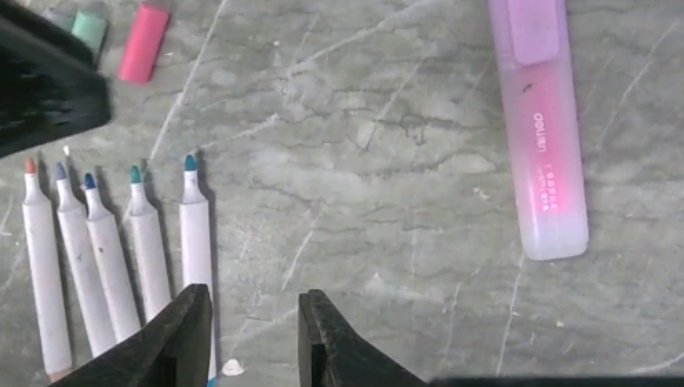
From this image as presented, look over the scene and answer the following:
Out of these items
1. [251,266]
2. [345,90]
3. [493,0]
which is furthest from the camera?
[251,266]

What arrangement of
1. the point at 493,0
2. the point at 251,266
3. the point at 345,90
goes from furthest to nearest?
the point at 251,266 → the point at 345,90 → the point at 493,0

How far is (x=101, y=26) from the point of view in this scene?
23.6cm

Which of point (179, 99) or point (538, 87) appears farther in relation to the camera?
point (179, 99)

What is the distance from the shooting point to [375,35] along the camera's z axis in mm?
230

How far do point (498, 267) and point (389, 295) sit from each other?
0.046 metres

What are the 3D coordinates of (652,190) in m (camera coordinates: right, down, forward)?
(0.115, -0.001, 0.235)

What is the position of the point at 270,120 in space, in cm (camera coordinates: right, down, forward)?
(-2.9, -2.9, 24.3)

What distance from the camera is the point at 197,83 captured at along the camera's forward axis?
0.242m

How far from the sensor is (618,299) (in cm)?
24.7

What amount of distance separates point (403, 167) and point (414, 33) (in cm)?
5.1

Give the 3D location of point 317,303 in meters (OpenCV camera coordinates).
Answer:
(-0.006, 0.024, 0.131)

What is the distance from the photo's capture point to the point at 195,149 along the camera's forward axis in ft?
0.818

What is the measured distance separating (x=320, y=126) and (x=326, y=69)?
0.022 m

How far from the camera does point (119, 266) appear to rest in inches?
10.30

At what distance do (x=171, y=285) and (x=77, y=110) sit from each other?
134 millimetres

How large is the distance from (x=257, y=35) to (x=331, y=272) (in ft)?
0.335

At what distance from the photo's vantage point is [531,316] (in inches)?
9.93

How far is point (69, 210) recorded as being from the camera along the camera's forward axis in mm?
256

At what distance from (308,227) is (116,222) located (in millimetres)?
88

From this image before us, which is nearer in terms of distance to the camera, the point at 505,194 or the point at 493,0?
the point at 493,0

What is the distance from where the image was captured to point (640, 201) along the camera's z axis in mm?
236
